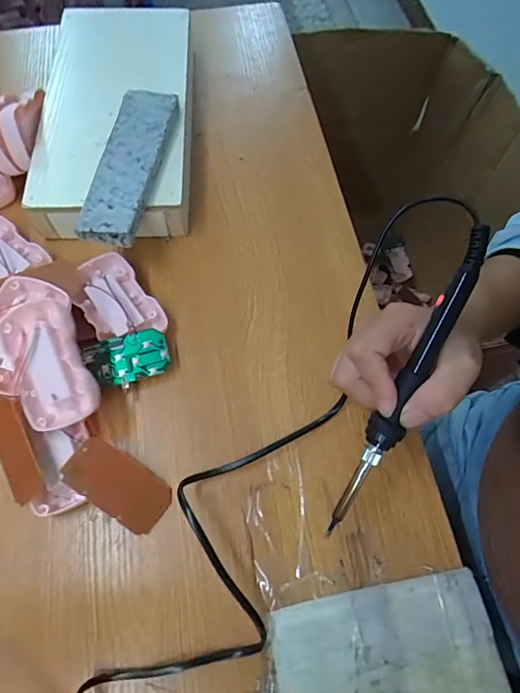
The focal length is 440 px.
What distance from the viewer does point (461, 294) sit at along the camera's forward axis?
25.8cm

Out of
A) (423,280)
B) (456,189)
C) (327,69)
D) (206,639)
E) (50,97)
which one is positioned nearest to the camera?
(206,639)

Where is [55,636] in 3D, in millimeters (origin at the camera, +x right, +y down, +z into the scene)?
(-132, 187, 283)

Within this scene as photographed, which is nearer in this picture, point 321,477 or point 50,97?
point 321,477

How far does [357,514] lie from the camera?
1.042 ft

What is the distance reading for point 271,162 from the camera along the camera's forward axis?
0.45 metres

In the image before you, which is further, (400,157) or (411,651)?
(400,157)

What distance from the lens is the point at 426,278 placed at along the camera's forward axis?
1.23 meters

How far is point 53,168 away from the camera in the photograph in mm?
390

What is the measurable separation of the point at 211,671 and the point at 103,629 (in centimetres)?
7.6

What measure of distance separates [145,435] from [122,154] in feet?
0.78

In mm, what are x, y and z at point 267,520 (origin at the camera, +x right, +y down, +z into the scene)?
(6, 124, 313)

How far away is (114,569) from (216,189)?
339 millimetres

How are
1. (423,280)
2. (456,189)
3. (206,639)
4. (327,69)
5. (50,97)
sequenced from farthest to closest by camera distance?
(423,280)
(456,189)
(327,69)
(50,97)
(206,639)

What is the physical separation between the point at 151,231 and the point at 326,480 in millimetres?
266

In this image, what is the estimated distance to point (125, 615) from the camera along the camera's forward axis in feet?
0.96

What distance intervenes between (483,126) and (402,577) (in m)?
0.97

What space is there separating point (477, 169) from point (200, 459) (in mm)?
968

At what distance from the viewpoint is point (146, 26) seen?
47.0cm

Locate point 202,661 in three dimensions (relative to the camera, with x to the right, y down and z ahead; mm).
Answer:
(-36, 200, 280)

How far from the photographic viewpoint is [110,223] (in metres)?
0.35

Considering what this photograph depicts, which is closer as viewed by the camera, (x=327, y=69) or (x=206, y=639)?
(x=206, y=639)

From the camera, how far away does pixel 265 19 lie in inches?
20.35
